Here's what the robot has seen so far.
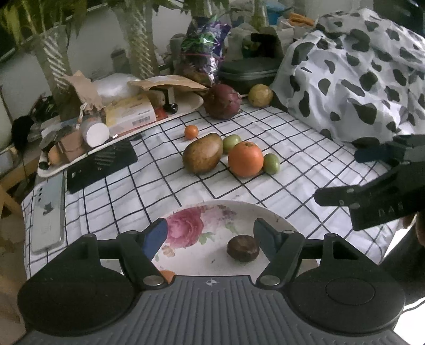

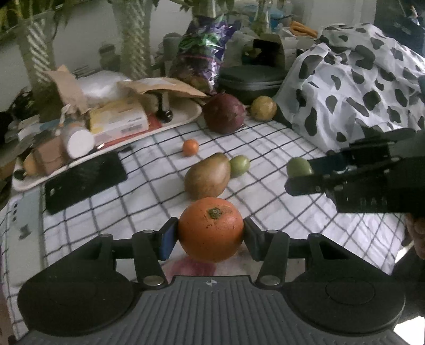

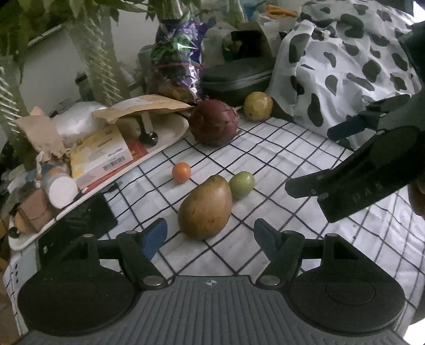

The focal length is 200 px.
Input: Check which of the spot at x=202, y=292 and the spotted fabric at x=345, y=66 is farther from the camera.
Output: the spotted fabric at x=345, y=66
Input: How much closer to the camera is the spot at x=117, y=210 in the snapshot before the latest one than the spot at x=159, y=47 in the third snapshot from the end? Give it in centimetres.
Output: 54.1 cm
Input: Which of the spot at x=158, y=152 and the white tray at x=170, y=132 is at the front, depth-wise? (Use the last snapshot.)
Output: the spot at x=158, y=152
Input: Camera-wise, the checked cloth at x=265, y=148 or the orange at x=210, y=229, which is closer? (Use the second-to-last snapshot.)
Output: the orange
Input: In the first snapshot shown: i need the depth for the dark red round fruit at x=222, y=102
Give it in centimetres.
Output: approx. 36.6 cm
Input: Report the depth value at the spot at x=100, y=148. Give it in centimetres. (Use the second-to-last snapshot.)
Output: approx. 30.4 cm
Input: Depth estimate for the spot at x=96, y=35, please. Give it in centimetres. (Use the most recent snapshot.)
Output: approx. 25.9 cm
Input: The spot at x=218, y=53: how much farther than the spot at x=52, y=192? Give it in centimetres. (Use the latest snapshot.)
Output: approx. 27.2 cm
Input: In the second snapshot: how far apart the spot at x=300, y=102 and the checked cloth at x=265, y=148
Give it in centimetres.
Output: approx. 15.7 cm
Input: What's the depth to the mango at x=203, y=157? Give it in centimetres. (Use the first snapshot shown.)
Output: approx. 28.5 cm
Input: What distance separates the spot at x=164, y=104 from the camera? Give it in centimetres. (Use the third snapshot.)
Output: approx. 31.4 cm
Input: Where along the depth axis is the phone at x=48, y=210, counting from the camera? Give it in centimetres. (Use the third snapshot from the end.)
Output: approx. 25.6 cm
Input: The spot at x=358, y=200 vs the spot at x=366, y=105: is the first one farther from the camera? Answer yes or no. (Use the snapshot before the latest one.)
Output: no
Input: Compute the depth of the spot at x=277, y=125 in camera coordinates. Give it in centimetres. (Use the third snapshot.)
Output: approx. 34.6 cm
